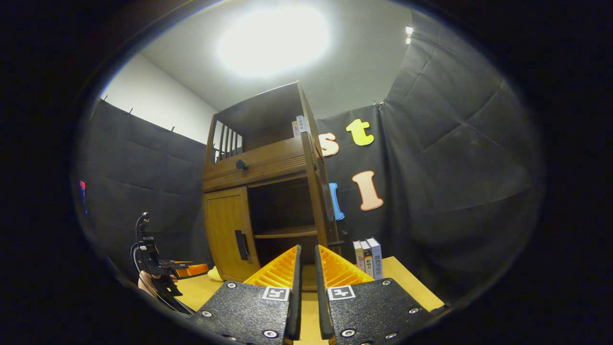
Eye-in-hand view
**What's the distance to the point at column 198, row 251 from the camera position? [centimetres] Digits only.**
94.3

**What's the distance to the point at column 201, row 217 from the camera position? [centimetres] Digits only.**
111.9

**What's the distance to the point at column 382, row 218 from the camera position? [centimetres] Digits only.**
84.7

